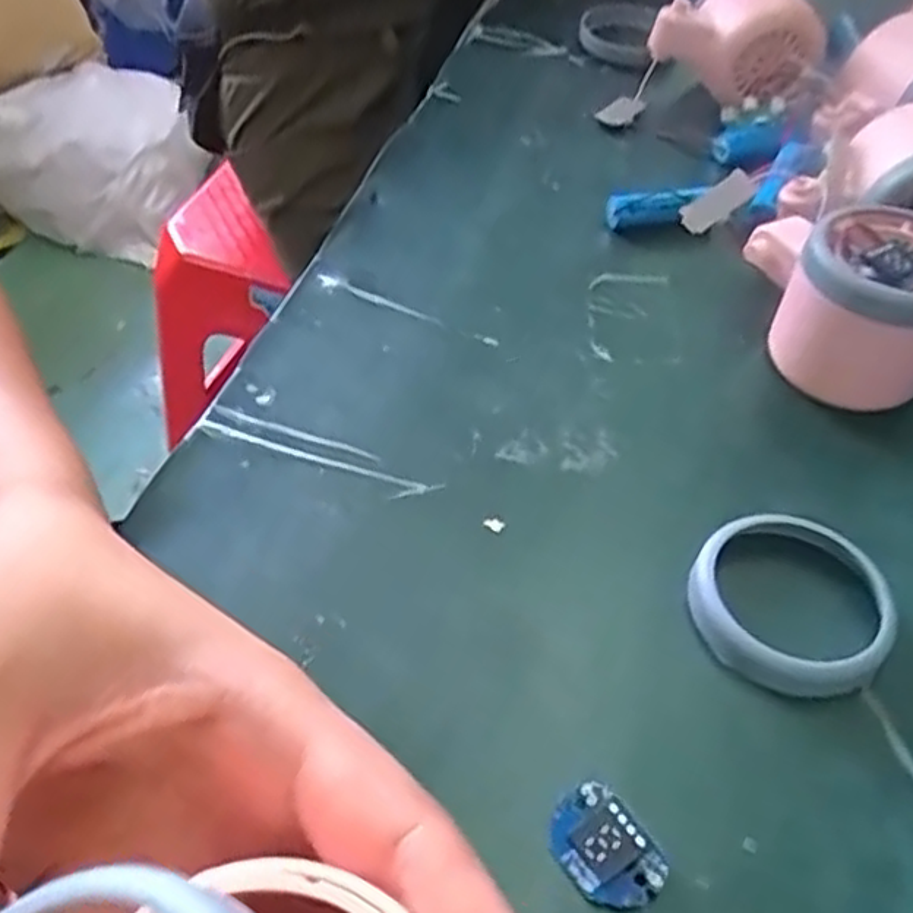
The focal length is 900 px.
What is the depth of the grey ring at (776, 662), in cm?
26.9
